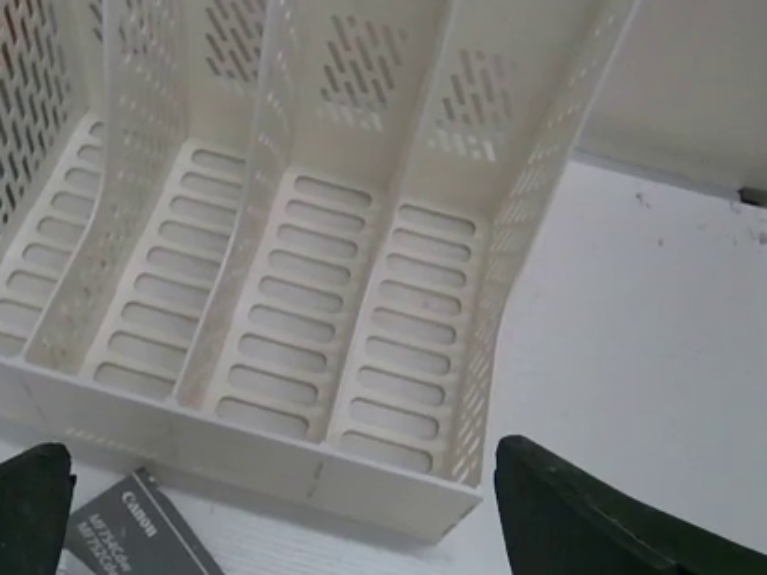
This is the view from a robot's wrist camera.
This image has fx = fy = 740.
Horizontally, the white slotted plastic file rack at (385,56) is offset from the gripper to the right.
In camera coordinates, the white slotted plastic file rack has a depth of 454 mm.
